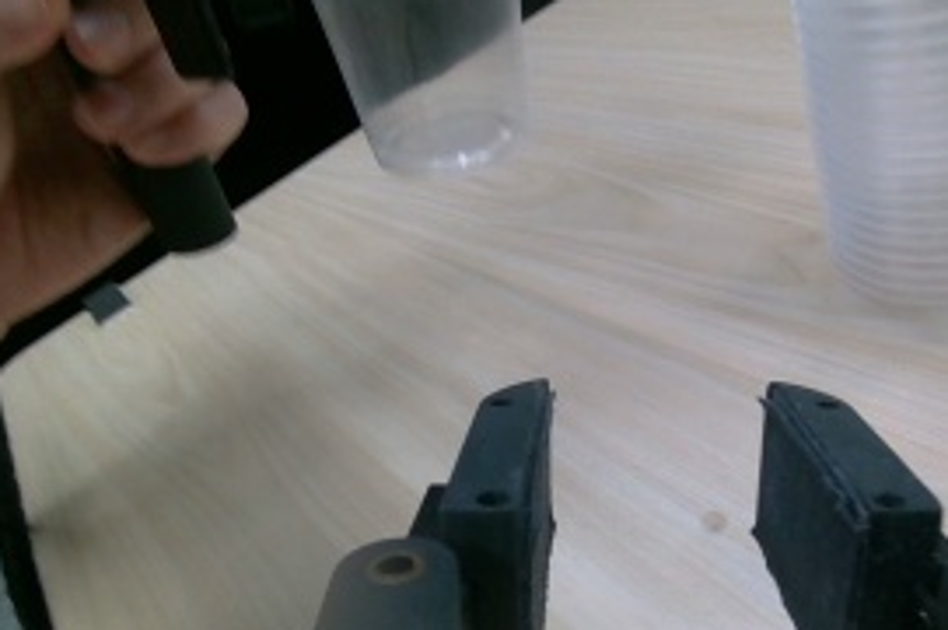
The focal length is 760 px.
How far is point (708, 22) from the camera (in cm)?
42.7
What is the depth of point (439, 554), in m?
0.07
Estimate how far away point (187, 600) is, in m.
0.23
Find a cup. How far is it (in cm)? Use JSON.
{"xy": [425, 33], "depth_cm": 18.9}
